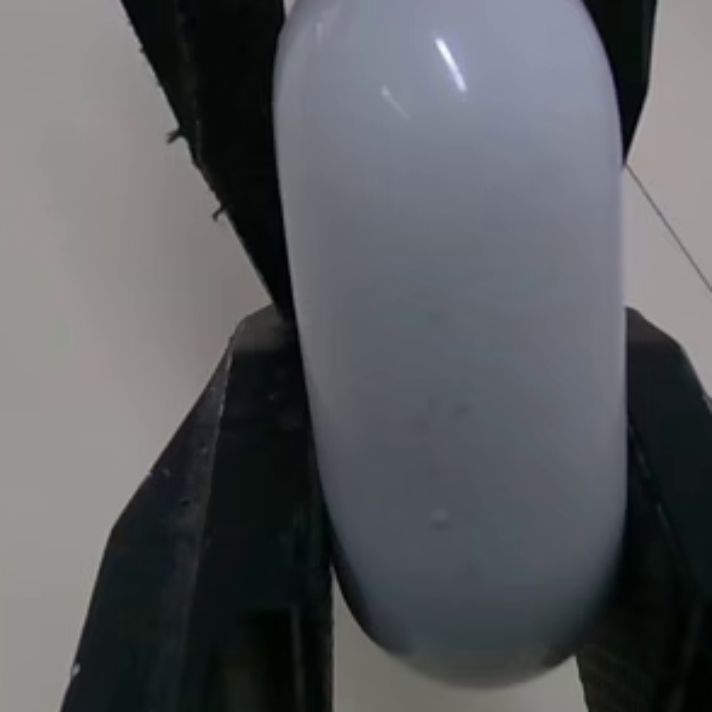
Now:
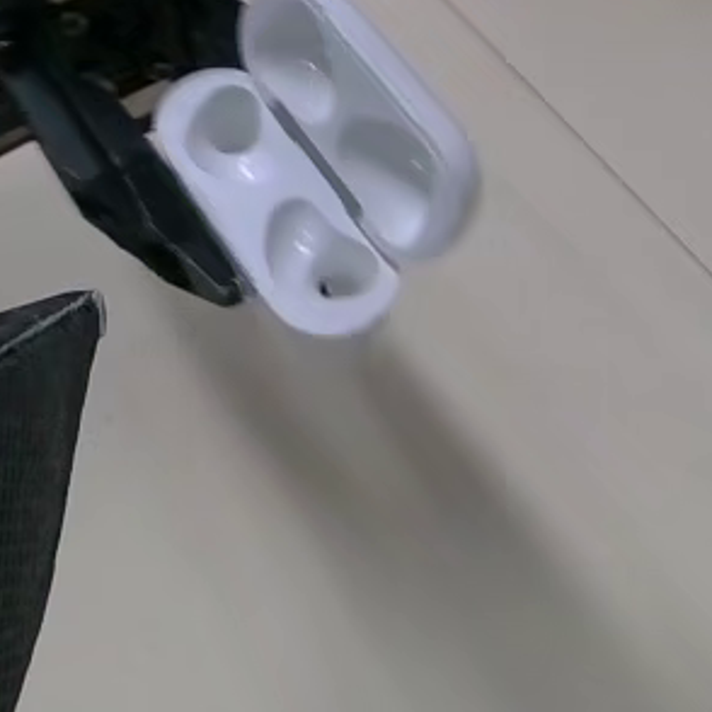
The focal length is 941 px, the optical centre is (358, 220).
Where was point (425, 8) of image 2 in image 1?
out of view
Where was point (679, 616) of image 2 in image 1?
out of view
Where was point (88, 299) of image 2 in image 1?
on the gripper
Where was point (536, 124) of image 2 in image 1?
hidden
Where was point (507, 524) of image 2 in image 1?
hidden
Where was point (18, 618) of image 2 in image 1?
on the gripper
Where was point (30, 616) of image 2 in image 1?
on the gripper
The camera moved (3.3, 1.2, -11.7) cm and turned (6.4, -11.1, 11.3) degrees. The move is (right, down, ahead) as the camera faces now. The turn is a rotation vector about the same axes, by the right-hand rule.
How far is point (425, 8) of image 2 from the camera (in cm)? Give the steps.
Match in image 1: out of view, so can't triangulate
Estimated depth ≈ 47.7 cm
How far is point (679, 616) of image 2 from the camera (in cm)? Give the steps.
Match in image 1: out of view, so can't triangulate
Estimated depth ≈ 26.8 cm
